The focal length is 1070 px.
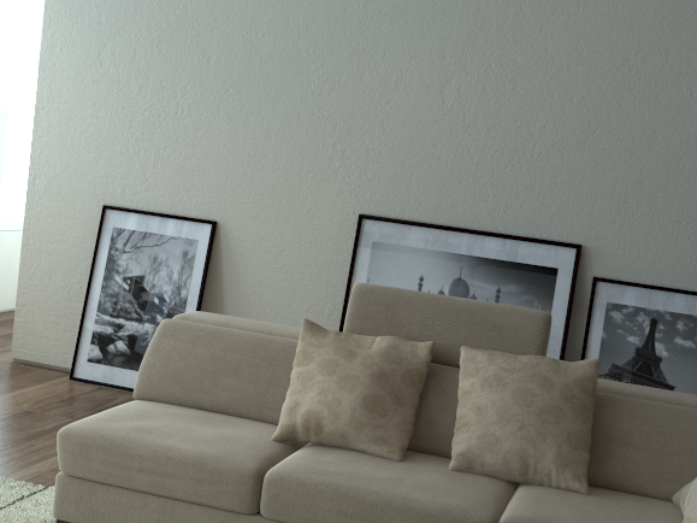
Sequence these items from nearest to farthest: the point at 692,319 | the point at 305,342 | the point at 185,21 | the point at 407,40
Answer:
1. the point at 305,342
2. the point at 692,319
3. the point at 407,40
4. the point at 185,21

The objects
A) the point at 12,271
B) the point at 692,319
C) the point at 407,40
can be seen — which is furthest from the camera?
the point at 12,271

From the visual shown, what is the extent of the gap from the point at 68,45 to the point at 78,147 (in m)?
0.59

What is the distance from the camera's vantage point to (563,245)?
535 centimetres

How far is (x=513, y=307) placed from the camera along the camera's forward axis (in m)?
4.03

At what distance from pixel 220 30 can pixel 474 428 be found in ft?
10.00

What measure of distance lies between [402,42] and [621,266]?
1621 millimetres

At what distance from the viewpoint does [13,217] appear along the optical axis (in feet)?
26.4

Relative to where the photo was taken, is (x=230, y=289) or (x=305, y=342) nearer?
(x=305, y=342)

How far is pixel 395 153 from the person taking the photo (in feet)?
18.4

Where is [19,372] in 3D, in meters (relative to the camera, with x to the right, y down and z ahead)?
(-1.84, 0.62, 6.10)

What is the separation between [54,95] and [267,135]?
52.3 inches

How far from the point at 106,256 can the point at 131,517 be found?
2.63m

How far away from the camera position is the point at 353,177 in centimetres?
569

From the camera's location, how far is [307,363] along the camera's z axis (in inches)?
157

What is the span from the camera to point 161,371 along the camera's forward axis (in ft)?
13.9

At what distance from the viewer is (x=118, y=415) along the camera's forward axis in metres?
3.96

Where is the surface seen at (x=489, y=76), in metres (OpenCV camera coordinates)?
(0.72, -0.95, 5.44)

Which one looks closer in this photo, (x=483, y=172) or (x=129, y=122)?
(x=483, y=172)

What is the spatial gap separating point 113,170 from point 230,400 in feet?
7.93

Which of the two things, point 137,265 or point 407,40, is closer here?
point 407,40

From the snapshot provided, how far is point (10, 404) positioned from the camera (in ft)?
17.8

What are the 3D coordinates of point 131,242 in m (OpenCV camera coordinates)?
(-1.21, -0.11, 6.06)
